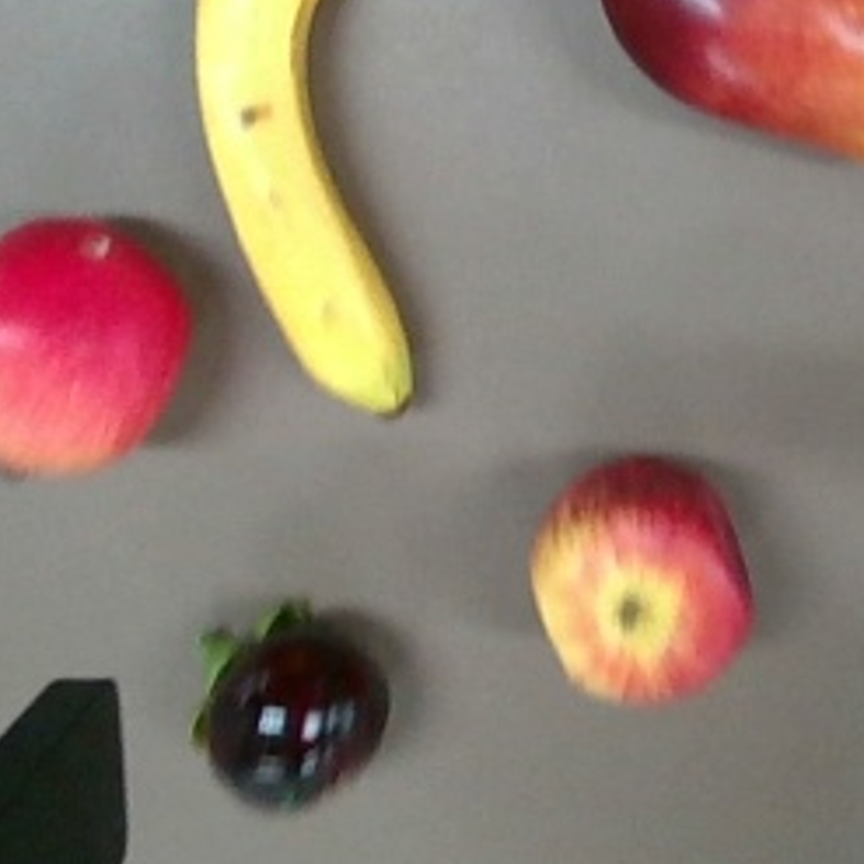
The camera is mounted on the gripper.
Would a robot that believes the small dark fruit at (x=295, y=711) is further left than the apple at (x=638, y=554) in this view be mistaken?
no
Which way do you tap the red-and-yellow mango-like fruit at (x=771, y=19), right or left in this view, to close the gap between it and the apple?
left
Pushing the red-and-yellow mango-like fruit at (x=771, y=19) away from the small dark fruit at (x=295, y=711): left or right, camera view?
right
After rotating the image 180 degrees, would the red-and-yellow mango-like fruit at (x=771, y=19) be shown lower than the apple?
yes
